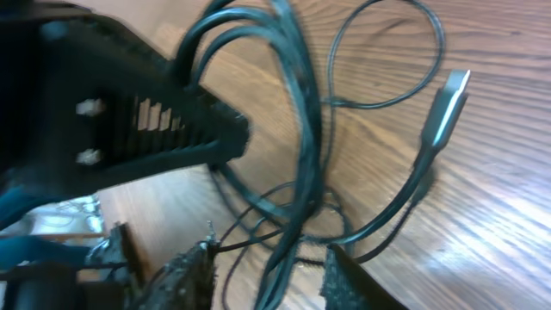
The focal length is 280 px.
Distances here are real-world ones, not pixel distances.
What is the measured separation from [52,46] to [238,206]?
299 mm

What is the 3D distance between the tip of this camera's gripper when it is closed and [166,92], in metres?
0.071

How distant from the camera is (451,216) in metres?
0.222

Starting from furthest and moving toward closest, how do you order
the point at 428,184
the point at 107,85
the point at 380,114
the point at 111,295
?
the point at 111,295 → the point at 380,114 → the point at 428,184 → the point at 107,85

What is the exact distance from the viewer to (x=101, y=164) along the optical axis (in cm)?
10.9

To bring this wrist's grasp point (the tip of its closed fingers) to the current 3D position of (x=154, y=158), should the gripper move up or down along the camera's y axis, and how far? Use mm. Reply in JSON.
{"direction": "up", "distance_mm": 33}

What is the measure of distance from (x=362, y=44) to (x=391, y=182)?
17.0 cm

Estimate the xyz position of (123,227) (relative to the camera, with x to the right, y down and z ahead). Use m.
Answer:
(-0.271, 0.134, 0.502)

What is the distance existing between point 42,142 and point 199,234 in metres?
0.318

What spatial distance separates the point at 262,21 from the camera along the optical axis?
0.091 m

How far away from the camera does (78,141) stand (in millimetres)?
101

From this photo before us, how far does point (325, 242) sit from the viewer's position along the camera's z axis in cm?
27.8

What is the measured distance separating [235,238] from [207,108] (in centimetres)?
26.4

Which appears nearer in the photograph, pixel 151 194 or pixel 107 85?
pixel 107 85

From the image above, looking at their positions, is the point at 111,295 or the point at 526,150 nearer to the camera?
the point at 526,150

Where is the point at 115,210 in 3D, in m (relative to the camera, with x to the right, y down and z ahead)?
(-0.315, 0.114, 0.555)

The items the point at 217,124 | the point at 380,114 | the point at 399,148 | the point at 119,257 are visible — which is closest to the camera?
the point at 217,124

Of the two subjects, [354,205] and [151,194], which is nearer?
[354,205]

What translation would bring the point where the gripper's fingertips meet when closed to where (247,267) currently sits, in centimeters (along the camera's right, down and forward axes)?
(-3.0, 9.7, 22.8)

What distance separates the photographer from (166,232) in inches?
17.14

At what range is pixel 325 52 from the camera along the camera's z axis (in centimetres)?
35.8

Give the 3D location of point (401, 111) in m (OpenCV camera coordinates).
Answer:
(0.127, -0.041, 0.274)

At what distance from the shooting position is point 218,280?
343 millimetres

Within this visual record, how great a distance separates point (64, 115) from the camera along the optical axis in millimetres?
93

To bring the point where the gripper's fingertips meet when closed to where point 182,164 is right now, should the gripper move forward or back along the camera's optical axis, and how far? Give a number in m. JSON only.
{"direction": "forward", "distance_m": 0.026}

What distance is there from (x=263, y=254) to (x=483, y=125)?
0.806ft

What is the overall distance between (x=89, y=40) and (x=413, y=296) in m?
0.262
